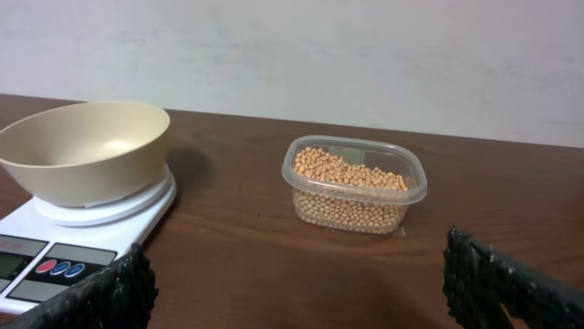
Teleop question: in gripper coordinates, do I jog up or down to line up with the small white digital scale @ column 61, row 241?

Down.

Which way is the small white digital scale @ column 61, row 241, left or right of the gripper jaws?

Left.

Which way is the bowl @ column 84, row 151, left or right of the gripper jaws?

Left.

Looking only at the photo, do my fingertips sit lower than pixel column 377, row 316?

No.

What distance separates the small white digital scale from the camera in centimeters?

28.7cm.

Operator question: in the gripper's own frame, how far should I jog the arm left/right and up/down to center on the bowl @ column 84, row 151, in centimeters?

Left by 26.7cm; down by 7.3cm.

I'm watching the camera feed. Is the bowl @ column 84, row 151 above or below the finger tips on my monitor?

Above.

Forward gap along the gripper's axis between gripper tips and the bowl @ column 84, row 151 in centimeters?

27.8cm.

